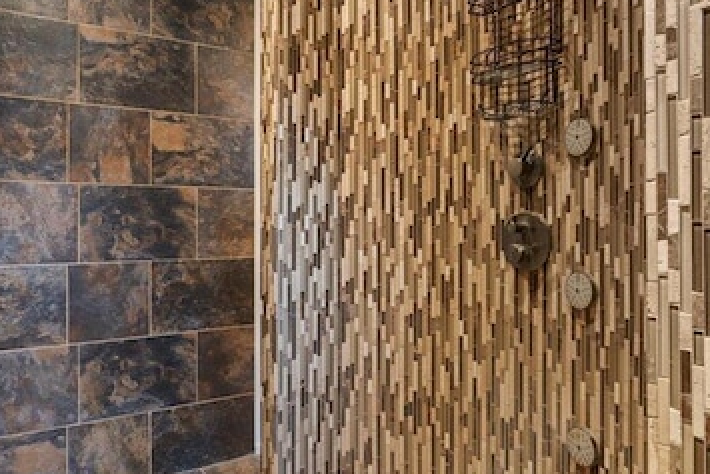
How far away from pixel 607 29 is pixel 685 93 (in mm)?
526

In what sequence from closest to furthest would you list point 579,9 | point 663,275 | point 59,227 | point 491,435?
point 663,275, point 579,9, point 491,435, point 59,227

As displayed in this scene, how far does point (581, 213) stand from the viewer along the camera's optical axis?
1.55 m

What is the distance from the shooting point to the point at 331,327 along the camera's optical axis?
210 centimetres

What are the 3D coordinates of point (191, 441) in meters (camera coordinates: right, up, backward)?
(-0.75, -0.92, -2.72)

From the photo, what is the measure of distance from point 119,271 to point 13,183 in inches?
21.1

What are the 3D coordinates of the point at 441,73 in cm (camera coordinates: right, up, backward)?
(27, 52, -188)

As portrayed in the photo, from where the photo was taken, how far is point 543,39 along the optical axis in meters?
1.63

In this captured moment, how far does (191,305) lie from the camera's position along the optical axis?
270 centimetres

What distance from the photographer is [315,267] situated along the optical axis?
6.78 feet

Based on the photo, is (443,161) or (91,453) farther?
(91,453)

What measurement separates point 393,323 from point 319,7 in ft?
3.69

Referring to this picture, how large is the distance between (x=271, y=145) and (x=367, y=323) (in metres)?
0.70

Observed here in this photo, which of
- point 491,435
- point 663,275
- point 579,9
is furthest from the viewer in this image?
point 491,435

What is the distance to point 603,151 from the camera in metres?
1.50

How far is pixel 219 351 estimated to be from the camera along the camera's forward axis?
2.79 meters

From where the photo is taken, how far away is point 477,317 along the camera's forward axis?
1840 mm

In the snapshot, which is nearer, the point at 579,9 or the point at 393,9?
the point at 579,9

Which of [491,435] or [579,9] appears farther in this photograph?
[491,435]

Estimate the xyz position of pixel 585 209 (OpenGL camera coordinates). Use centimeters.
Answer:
(59, 7, -154)

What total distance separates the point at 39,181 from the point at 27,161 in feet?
0.29

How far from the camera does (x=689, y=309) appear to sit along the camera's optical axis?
1.04m

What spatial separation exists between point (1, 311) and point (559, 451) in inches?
80.9
